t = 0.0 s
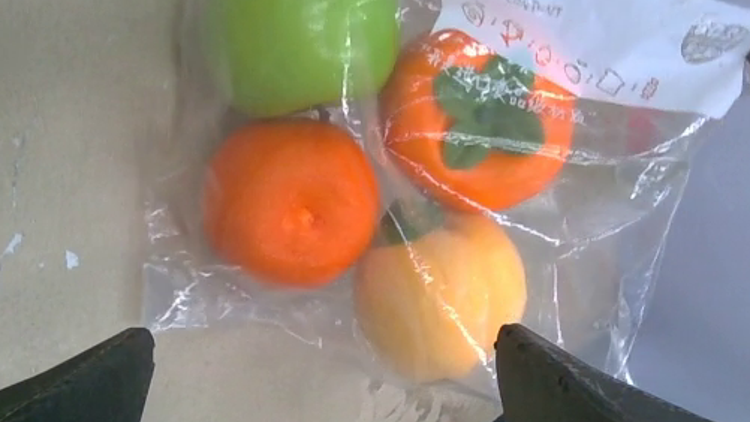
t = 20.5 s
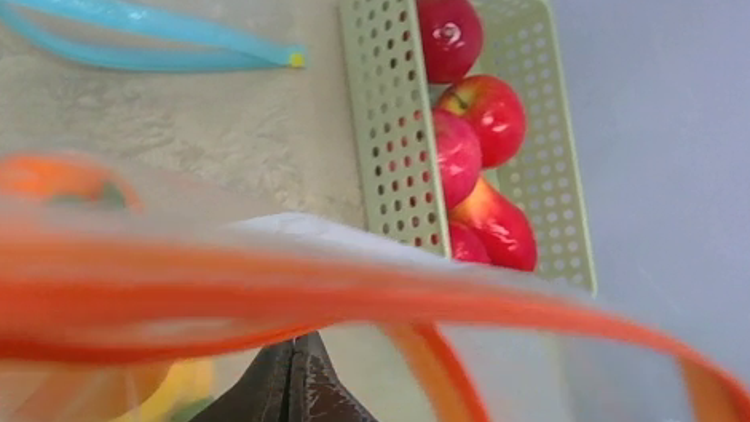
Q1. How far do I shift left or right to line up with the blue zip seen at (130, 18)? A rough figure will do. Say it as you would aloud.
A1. nine centimetres left

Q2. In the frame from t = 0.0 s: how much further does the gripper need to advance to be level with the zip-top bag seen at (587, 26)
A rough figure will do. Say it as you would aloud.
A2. fourteen centimetres

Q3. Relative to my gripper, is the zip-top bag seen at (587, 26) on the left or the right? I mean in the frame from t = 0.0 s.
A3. right

